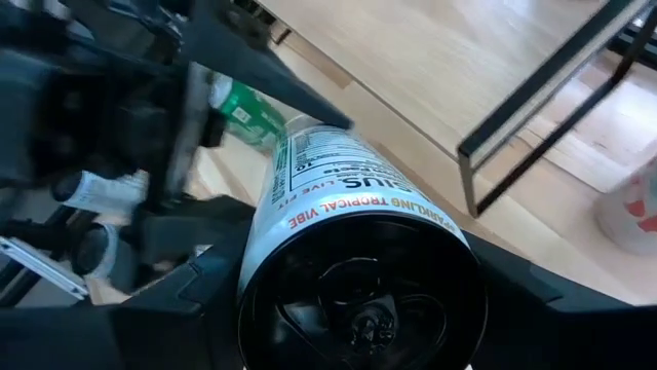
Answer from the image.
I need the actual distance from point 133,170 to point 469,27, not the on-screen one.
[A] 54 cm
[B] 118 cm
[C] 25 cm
C
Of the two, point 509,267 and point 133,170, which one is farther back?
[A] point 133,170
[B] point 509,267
A
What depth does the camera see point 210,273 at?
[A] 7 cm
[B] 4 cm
A
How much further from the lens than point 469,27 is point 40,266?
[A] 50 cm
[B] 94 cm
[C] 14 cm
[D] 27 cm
D
